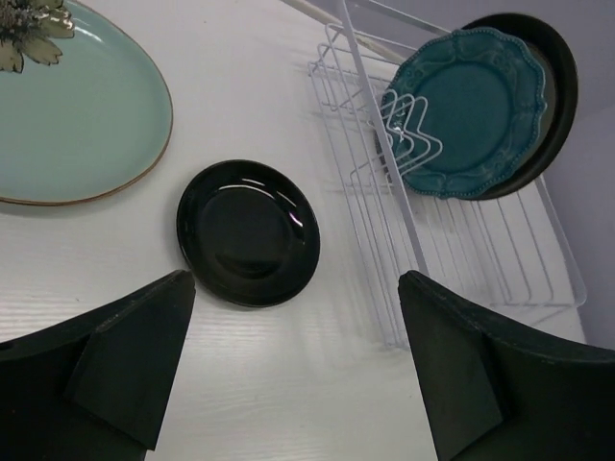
<question>With 12 o'clock as straight ahead, which is closer to the direction of the pale green plate seen at (x=67, y=125) for a viewer in front of the camera looking back at it: 3 o'clock or 9 o'clock?
A. 9 o'clock
B. 3 o'clock</question>
<answer>B. 3 o'clock</answer>
<question>If you counted objects on each side of the photo's vertical midline, which side's count, right or left, would include the pale green plate seen at (x=67, y=125)?
A. right
B. left</question>
<answer>B. left</answer>
